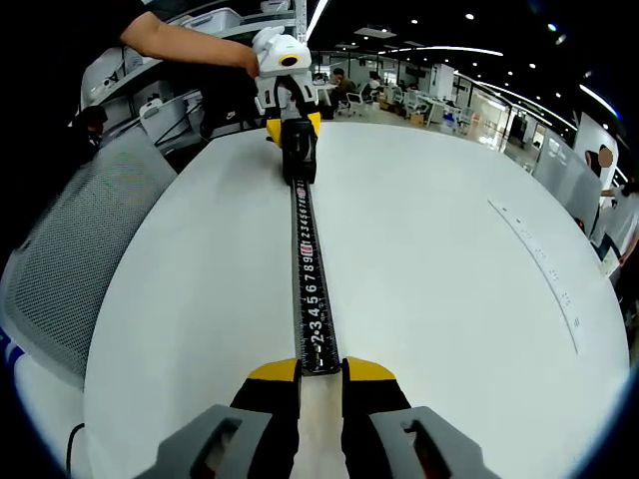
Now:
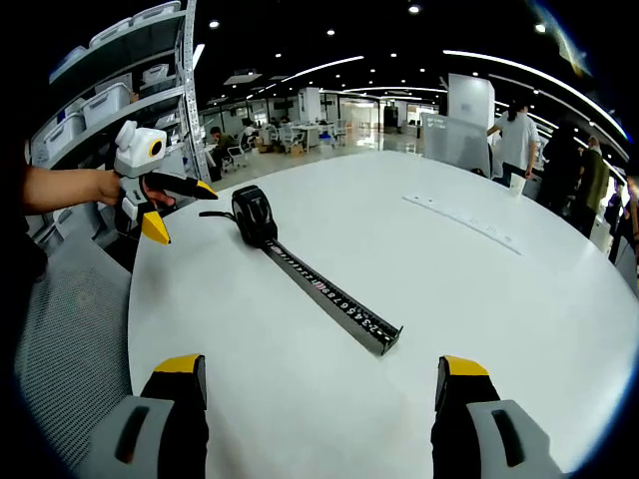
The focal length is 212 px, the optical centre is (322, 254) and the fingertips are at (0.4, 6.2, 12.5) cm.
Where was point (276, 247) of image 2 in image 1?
[302, 190]
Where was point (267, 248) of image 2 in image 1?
[293, 188]
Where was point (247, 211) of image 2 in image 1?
[286, 141]
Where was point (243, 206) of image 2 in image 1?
[285, 135]
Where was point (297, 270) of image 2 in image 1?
[299, 223]
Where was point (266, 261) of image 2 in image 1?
[284, 201]
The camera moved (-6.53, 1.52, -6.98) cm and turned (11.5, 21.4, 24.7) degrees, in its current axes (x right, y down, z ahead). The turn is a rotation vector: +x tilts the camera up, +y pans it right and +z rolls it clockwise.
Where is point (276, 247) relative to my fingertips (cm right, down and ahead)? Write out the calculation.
Same point in image 1: (302, 190)
Lens distortion: small
Corrected for the turn = (302, 190) rotated by (-11.5, -21.4, -24.7) degrees = (200, 262)
Parallax in x = 200 - 276 = -76 px
Pixels from centre = 200 - 322 = -122 px
Depth = (focal length · move right - pixels from centre · move ahead) / parallax = (212 · (-6.53) - (-122) · (-6.98)) / (-76) = (-1384.36 - 851.56) / (-76) = -2235.92 / (-76) = 29.4 cm
Right of the camera ≈ -6.5 cm
Down from the camera ≈ -0.9 cm
Offset = (right, down, depth) - fingertips = (-6.5, -0.9, 29.4) - (0.4, 6.2, 12.5) = (-6.9, -7.1, 16.9) cm
Is that point where the fingertips would close? no
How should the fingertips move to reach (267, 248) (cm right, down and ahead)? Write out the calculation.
Same point in image 1: (293, 188)
Lens distortion: small
Corrected for the turn = (293, 188) rotated by (-11.5, -21.4, -24.7) degrees = (189, 264)
Parallax in x = 189 - 267 = -78 px
Pixels from centre = 189 - 322 = -133 px
Depth = (focal length · move right - pixels from centre · move ahead) / parallax = (212 · (-6.53) - (-133) · (-6.98)) / (-78) = (-1384.36 - 928.34) / (-78) = -2312.7 / (-78) = 29.6 cm
Right of the camera ≈ -7.9 cm
Down from the camera ≈ -0.8 cm
Offset = (right, down, depth) - fingertips = (-7.9, -0.8, 29.6) - (0.4, 6.2, 12.5) = (-8.3, -7.0, 17.1) cm
Is that point where the fingertips would close? no
